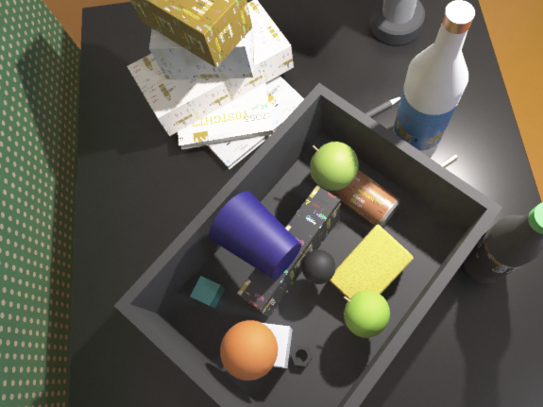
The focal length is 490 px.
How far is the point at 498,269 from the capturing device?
613mm

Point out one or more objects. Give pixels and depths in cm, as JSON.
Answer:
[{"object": "sponge", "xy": [371, 263], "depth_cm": 66.4}, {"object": "ball", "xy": [248, 350], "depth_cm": 58.3}, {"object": "box", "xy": [190, 6], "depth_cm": 61.7}, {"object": "cube", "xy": [207, 292], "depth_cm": 70.3}]

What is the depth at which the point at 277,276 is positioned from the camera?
62.3cm

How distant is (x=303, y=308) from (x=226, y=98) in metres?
0.348

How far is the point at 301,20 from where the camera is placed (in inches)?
34.56

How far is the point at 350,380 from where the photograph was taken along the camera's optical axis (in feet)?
2.208

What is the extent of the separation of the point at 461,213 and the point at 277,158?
0.892 feet

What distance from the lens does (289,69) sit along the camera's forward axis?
813 millimetres

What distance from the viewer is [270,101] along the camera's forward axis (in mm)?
816

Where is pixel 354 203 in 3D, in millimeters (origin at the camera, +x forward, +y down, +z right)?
(711, 0, 121)

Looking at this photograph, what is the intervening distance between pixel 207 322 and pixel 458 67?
48.1cm

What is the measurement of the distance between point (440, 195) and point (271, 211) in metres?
0.254

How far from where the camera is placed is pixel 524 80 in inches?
58.13

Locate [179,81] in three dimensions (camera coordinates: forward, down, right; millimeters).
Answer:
(759, -185, -138)

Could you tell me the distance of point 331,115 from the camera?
718 mm

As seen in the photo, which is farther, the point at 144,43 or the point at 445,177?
the point at 144,43
